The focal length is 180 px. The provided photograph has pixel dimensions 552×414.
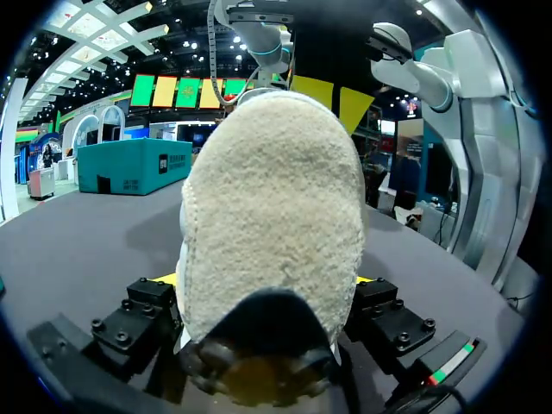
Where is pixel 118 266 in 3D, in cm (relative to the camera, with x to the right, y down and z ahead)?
(-15.0, 5.9, 12.6)

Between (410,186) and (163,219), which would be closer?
(163,219)

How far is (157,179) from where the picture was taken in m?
0.422

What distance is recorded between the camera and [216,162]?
52mm

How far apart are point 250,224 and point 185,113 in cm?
535.5

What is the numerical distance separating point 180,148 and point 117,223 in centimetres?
42.5

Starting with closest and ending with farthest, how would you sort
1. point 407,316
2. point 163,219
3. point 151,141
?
1. point 407,316
2. point 163,219
3. point 151,141

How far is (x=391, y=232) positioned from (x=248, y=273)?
1.146ft

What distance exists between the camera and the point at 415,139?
99.81 inches

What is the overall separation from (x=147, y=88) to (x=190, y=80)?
1419 millimetres

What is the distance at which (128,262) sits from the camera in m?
0.137

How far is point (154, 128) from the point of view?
3.968 metres

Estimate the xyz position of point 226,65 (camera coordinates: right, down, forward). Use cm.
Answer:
(-127.2, -404.1, 399.0)

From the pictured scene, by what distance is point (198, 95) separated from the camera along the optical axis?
4.126 metres

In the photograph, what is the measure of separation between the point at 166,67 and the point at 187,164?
5688 mm

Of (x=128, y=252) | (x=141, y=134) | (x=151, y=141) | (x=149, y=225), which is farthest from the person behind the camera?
(x=141, y=134)

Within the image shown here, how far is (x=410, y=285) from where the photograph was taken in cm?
14.0

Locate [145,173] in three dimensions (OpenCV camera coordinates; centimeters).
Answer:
(-30.1, -7.9, 36.0)

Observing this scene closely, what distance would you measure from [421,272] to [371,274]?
84mm

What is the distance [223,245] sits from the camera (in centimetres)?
4.9

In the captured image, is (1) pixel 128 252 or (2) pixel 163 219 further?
(2) pixel 163 219

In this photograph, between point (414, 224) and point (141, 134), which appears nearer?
point (414, 224)

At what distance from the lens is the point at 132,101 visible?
3.599 meters
